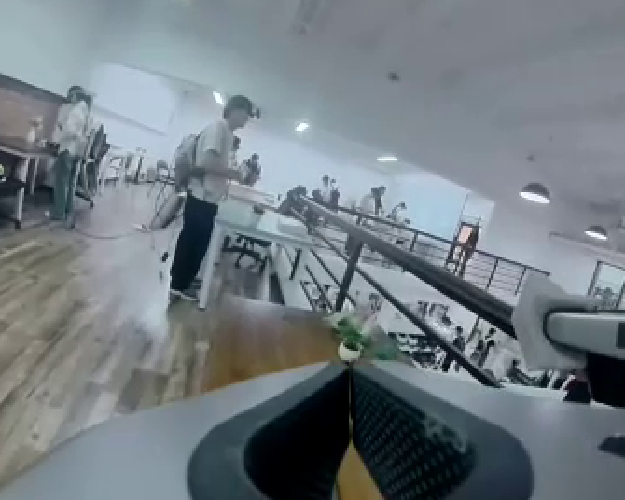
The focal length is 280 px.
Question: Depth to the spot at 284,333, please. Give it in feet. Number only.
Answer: 2.7

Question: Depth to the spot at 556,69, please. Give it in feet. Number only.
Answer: 7.2

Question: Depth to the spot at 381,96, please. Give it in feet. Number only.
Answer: 12.7

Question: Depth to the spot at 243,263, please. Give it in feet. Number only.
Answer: 11.4

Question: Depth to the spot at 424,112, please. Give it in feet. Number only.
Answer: 13.1

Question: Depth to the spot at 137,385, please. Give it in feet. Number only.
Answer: 4.2

